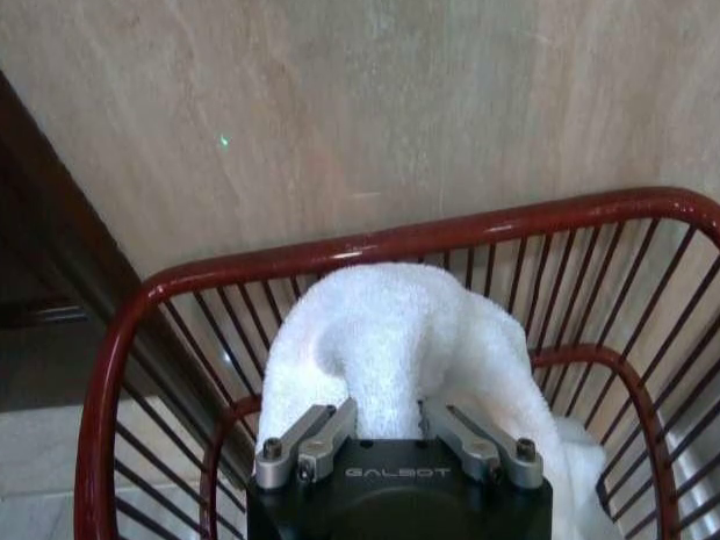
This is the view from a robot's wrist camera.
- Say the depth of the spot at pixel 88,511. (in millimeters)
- Seen from the camera, the spot at pixel 88,511 lies at a depth of 189 millimeters.
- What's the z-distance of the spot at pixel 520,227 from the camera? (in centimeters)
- The spot at pixel 520,227 lies at roughly 23.4 centimeters from the camera.
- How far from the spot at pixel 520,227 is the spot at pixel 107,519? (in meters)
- The vector from the spot at pixel 107,519 to the spot at pixel 520,227 has a length of 0.261 meters.
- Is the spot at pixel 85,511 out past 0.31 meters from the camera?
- No
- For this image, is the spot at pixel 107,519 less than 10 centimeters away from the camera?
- No
